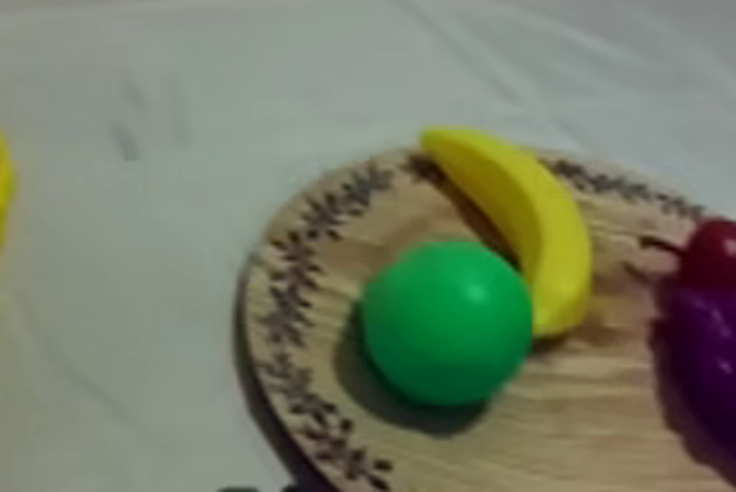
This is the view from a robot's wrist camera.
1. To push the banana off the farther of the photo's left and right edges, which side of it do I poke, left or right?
right
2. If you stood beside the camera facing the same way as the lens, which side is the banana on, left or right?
right
